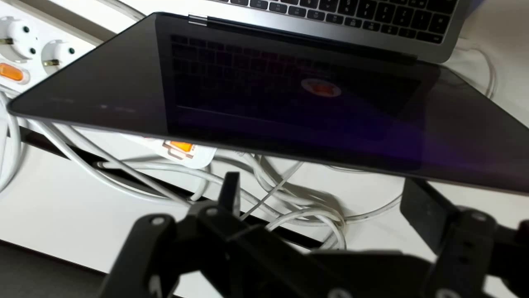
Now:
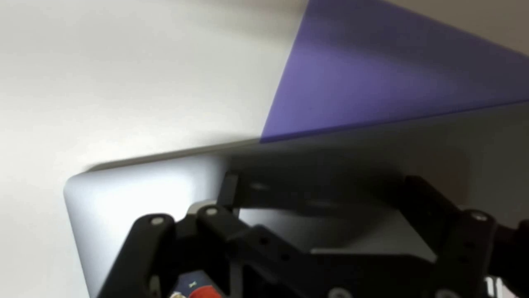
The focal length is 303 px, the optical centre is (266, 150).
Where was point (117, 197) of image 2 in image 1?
out of view
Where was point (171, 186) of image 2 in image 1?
out of view
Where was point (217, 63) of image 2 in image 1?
out of view
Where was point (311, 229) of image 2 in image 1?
out of view
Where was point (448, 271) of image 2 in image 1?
on the gripper
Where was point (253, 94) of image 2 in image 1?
out of view
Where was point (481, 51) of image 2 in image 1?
out of view
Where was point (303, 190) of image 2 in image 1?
out of view
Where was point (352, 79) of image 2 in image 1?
out of view
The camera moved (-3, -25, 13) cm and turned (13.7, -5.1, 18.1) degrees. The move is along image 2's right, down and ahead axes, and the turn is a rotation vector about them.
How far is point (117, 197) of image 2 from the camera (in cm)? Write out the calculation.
Same point in image 1: out of view, so can't triangulate
Estimated depth ≈ 16.7 cm
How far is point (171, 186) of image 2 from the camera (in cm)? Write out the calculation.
Same point in image 1: out of view, so can't triangulate
Estimated depth ≈ 16.6 cm
